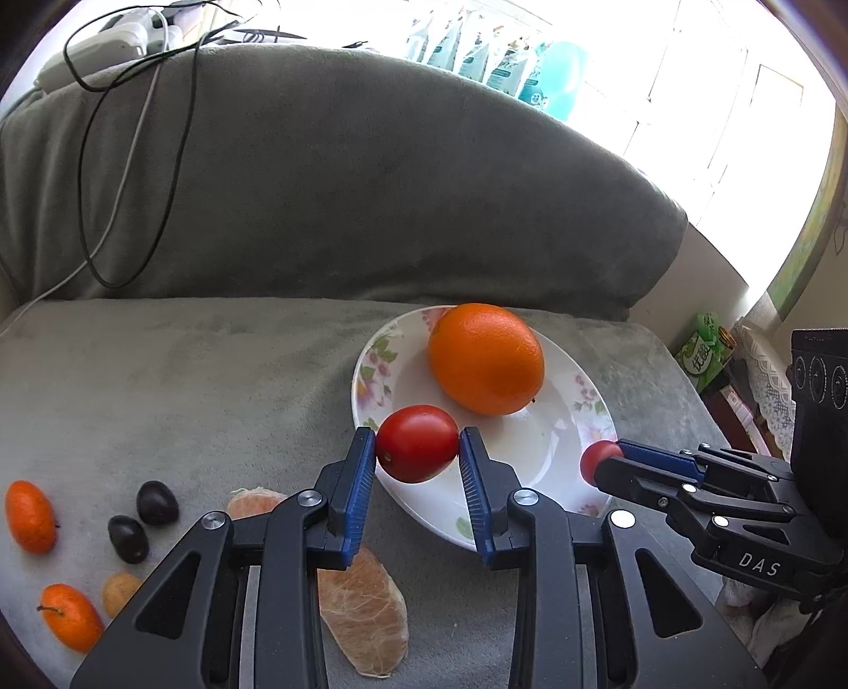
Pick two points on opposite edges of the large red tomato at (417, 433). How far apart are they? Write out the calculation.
Physical size ≈ 2.9 cm
Edges: (417, 405), (417, 482)
Apparent size = 482 − 405 = 77 px
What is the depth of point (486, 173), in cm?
23.2
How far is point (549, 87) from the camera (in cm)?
42.4
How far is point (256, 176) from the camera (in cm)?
18.3
